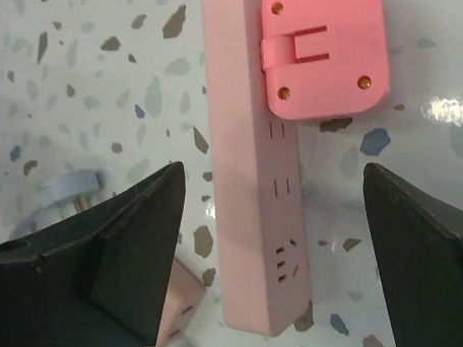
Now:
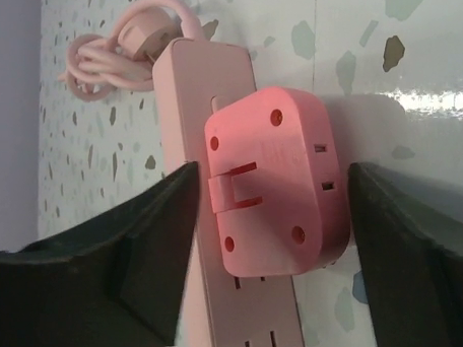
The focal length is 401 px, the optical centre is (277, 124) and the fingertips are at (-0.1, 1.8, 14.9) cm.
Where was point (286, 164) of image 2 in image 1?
[360, 30]
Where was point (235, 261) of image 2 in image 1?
[286, 105]
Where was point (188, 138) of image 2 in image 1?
[247, 2]
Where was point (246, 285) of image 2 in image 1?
[275, 137]
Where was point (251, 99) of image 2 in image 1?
out of view
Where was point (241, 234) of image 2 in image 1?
[298, 84]
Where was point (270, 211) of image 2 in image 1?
[336, 65]
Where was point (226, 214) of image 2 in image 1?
[283, 68]
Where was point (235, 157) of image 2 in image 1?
[302, 20]
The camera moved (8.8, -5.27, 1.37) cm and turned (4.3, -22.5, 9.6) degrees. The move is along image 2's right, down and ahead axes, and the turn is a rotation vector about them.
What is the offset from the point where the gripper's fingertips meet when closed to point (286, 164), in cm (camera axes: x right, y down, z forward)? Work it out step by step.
Match in image 1: (360, 30)
Lens distortion: small
Without the rotation = (360, 30) rotated by (-4.3, 22.5, -9.6) degrees = (527, 19)
Shift in x = 527 - 286 = 241 px
Pixels from centre = 527 - 277 = 250 px
Depth = (focal length * move right - pixels from centre * move ahead) / shift = (401 * 8.8 - 250 * 1.37) / 241 = (3528.8 - 342.5) / 241 = 3186.3 / 241 = 13.2 cm
Right of the camera = (x - centre x) * depth / focal length = (286 - 277) * 13.2 / 401 = 0.3 cm
Down from the camera = (y - centre y) * depth / focal length = (164 - 124) * 13.2 / 401 = 1.3 cm
From the fingertips = (right, down, depth) - fingertips = (0.3, 1.3, 13.2) - (-0.1, 1.8, 14.9) = (0.4, -0.5, -1.7) cm
Between the fingers? maybe
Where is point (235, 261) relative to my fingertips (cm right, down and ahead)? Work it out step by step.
Match in image 1: (286, 105)
Lens distortion: small
Without the rotation = (286, 105) rotated by (-4.3, 22.5, -9.6) degrees = (452, 120)
Shift in x = 452 - 235 = 217 px
Pixels from centre = 452 - 277 = 175 px
Depth = (focal length * move right - pixels from centre * move ahead) / shift = (401 * 8.8 - 175 * 1.37) / 217 = (3528.8 - 239.75) / 217 = 3289.05 / 217 = 15.2 cm
Right of the camera = (x - centre x) * depth / focal length = (235 - 277) * 15.2 / 401 = -1.6 cm
Down from the camera = (y - centre y) * depth / focal length = (261 - 124) * 15.2 / 401 = 5.2 cm
From the fingertips = (right, down, depth) - fingertips = (-1.6, 5.2, 15.2) - (-0.1, 1.8, 14.9) = (-1.5, 3.4, 0.3) cm
Between the fingers? no
